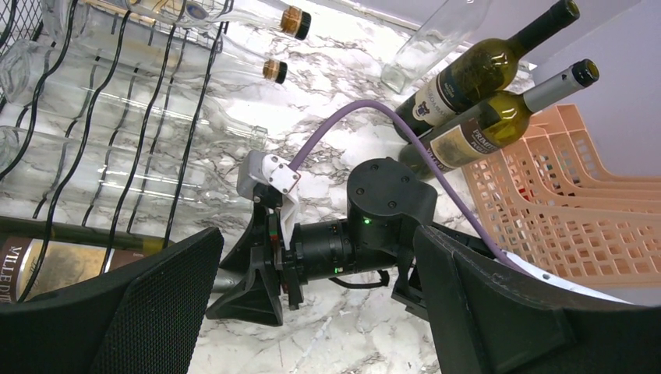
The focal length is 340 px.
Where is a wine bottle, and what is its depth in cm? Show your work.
Location: (480, 73)
Edges: (476, 43), (505, 87)
Size in pixels = √((505 - 476)² + (87 - 43)²) = 53 px
Real size ≈ 7.0 cm
Distance = focal length · real size / size in pixels = 340 · 7.0 / 53 = 44.9 cm
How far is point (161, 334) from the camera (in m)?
0.097
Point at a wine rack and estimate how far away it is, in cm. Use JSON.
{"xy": [26, 29], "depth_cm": 37.9}
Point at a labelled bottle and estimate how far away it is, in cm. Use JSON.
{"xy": [97, 19], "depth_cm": 40.8}
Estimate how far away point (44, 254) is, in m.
0.272
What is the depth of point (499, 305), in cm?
7.7
